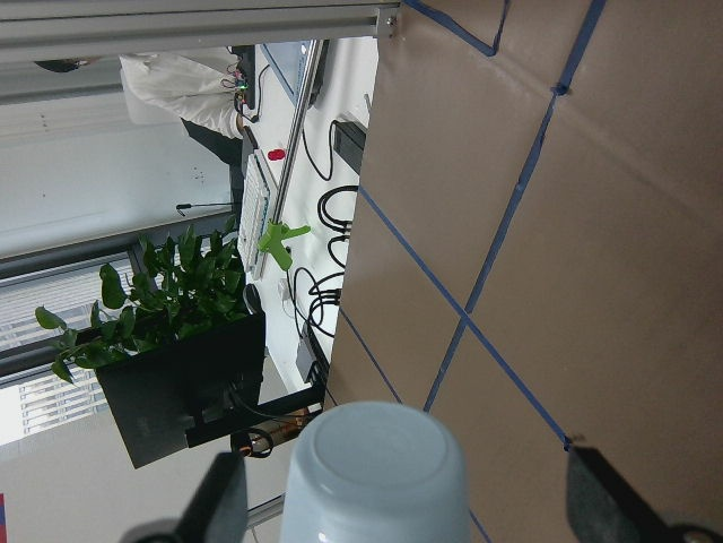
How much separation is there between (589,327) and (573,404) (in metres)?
0.078

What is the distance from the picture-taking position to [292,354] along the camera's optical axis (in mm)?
1456

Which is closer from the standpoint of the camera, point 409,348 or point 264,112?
point 409,348

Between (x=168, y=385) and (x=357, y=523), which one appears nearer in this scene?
(x=357, y=523)

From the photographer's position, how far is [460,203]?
511mm

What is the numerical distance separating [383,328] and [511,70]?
1.336ft

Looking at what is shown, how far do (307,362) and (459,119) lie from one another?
0.875 meters

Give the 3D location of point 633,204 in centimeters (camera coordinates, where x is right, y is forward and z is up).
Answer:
(17.9, 35.0, 4.5)

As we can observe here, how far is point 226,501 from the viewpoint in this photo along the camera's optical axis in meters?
0.127

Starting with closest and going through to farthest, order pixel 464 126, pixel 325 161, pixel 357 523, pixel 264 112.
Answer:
1. pixel 357 523
2. pixel 464 126
3. pixel 325 161
4. pixel 264 112

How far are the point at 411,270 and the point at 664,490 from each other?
33.3 cm

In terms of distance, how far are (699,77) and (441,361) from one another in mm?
401

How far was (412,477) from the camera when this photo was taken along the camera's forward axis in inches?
6.01

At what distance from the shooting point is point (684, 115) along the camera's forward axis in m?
0.306

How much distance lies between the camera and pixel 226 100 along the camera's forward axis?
63.70 inches

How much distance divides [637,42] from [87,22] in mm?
378

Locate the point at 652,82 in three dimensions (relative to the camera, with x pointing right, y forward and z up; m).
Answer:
(0.175, 0.317, 0.115)

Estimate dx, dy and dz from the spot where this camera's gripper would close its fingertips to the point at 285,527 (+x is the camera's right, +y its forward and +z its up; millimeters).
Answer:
(-37, 6, -23)

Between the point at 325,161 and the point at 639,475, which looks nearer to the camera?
the point at 639,475

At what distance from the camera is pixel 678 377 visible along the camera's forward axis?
0.353m

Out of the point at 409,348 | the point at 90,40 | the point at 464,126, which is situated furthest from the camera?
the point at 409,348

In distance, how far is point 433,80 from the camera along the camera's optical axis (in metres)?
0.498

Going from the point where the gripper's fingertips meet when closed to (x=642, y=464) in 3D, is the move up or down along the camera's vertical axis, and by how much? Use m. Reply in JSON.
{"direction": "down", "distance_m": 0.089}

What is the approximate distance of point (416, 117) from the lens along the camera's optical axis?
1.760 feet

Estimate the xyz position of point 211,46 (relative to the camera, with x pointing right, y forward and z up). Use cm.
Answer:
(-12.8, 44.4, 19.0)

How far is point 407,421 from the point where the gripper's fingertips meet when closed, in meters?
0.013

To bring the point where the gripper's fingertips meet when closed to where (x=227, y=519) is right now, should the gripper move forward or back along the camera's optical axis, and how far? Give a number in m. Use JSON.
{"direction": "back", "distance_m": 0.032}
